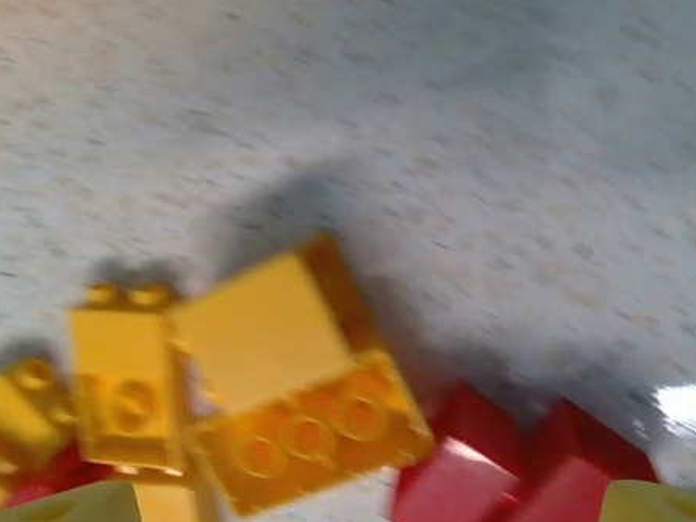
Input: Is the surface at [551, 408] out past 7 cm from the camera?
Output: Yes.
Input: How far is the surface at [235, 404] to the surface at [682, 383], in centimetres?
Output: 11.9 cm.
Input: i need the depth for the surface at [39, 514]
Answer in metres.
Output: 0.078 m.
